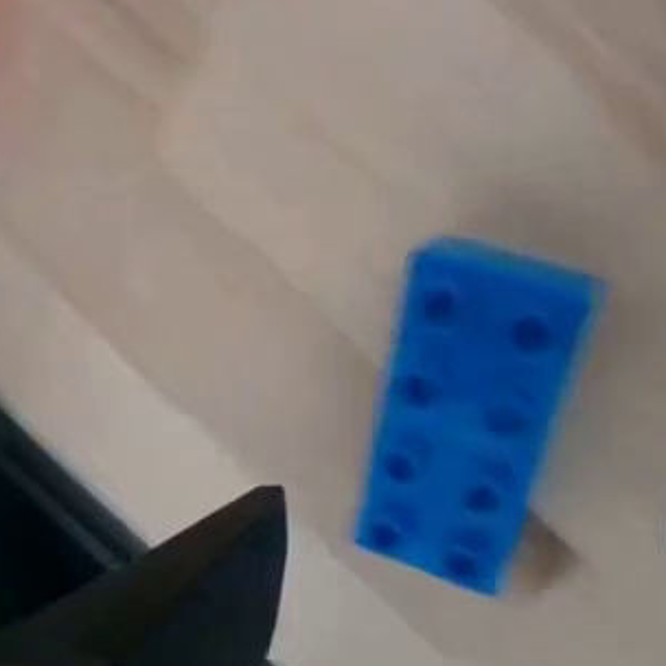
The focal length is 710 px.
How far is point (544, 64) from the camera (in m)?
0.121
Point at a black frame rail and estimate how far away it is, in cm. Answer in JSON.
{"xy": [1, 445], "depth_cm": 20.7}
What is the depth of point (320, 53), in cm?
13.4
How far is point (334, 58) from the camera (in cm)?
13.4
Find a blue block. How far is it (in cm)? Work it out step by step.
Position in the image: (472, 415)
Endpoints: (409, 565), (512, 255)
Size in pixels = √((512 − 409)² + (565 − 255)²) = 327 px
Real size ≈ 6.3 cm
Depth = focal length × real size ÷ size in pixels = 710 × 6.3 ÷ 327 = 13.7 cm
